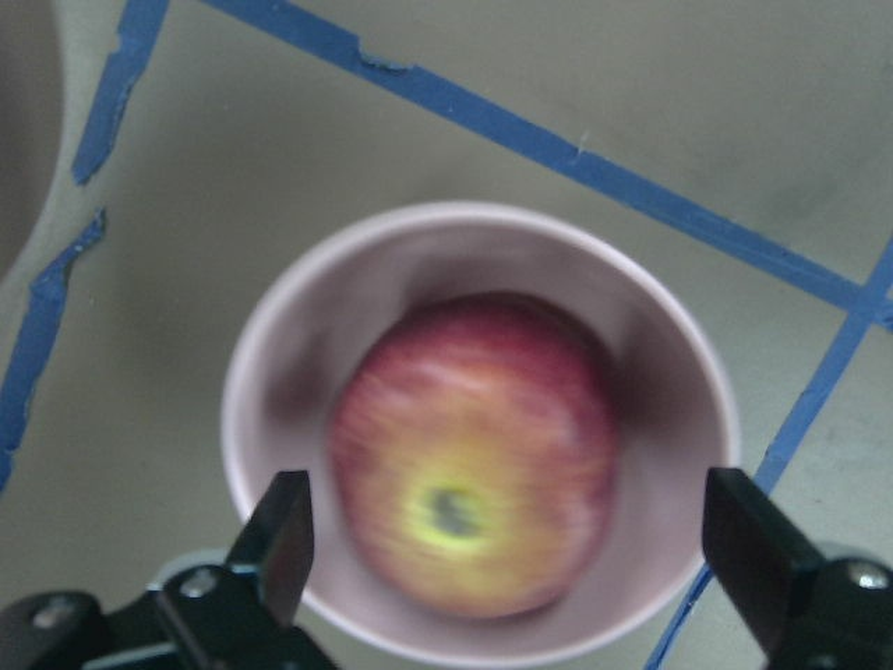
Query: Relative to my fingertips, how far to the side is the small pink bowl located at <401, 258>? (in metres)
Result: 0.030 m to the left.
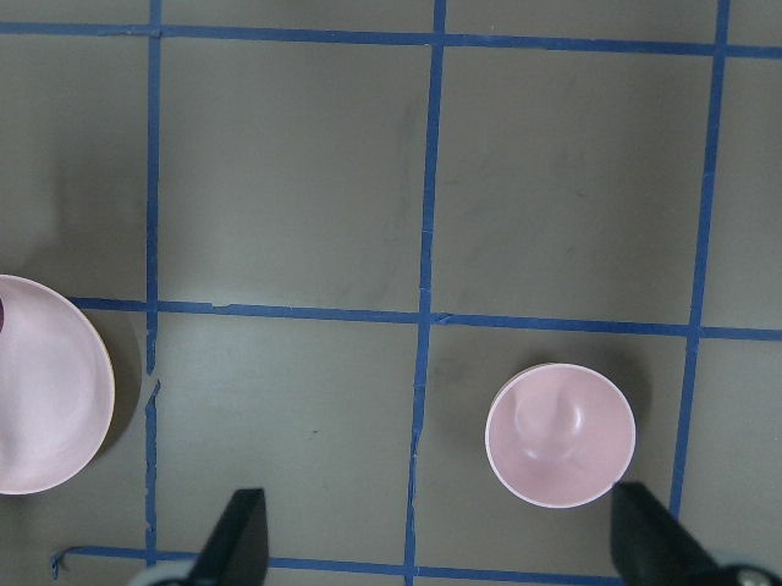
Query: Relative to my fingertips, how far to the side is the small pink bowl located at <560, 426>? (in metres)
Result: 0.134 m to the right.
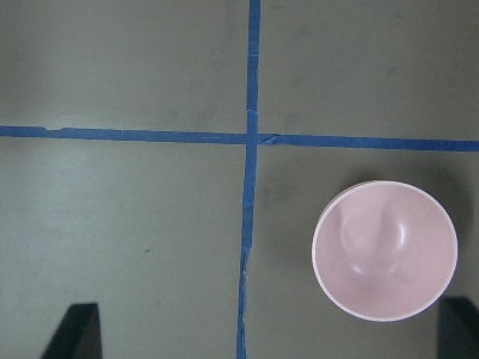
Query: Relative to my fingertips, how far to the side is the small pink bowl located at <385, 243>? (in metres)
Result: 0.133 m to the right.
